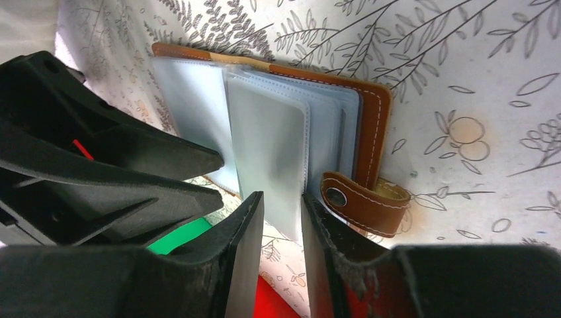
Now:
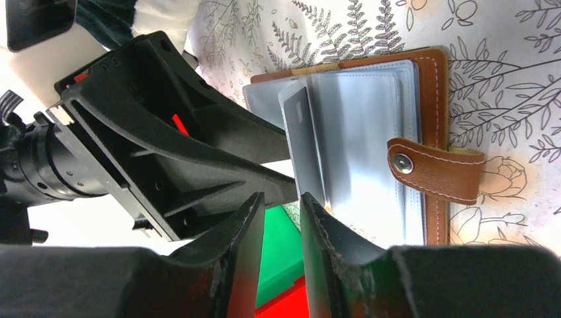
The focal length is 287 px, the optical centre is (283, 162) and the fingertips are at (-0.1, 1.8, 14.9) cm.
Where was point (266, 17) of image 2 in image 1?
[137, 17]
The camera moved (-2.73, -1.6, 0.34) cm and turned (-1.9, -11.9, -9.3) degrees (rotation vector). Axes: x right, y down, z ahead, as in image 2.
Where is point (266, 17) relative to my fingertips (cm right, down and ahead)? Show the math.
Match in image 1: (137, 17)
Lens distortion: small
Corrected for the turn = (137, 17) rotated by (1.9, 11.9, 9.3) degrees = (228, 0)
Parallax in x = 228 − 266 = -38 px
Pixels from centre = 228 − 283 = -55 px
Depth = (focal length × move right − pixels from centre × move ahead) / parallax = (287 × (-2.73) − (-55) × 0.34) / (-38) = (-783.51 − (-18.7)) / (-38) = -764.81 / (-38) = 20.1 cm
Right of the camera = (x − centre x) × depth / focal length = (266 − 283) × 20.1 / 287 = -1.2 cm
Down from the camera = (y − centre y) × depth / focal length = (17 − 162) × 20.1 / 287 = -10.2 cm
From the fingertips = (right, down, depth) − fingertips = (-1.2, -10.2, 20.1) − (-0.1, 1.8, 14.9) = (-1.1, -12.0, 5.2) cm
If I closed now, would that point be between the fingertips? no
